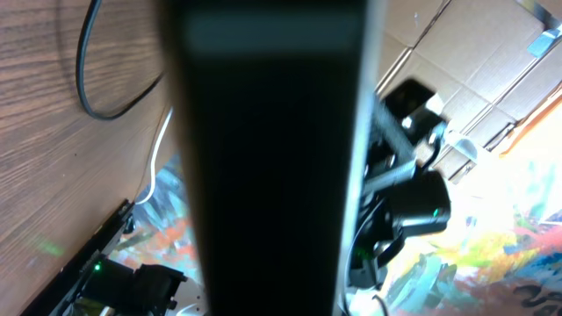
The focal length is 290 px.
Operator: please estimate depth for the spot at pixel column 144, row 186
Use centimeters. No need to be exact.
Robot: 65 centimeters from the camera.
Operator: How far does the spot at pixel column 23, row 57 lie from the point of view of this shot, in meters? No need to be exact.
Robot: I'd estimate 0.17 meters.
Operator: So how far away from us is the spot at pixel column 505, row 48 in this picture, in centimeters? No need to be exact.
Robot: 80 centimeters, roughly.
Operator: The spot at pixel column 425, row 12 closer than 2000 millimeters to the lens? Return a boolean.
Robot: True
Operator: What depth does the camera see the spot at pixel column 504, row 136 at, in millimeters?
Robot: Estimated at 933 millimeters.
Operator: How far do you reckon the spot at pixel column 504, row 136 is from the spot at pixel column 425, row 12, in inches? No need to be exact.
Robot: I'd say 20 inches.
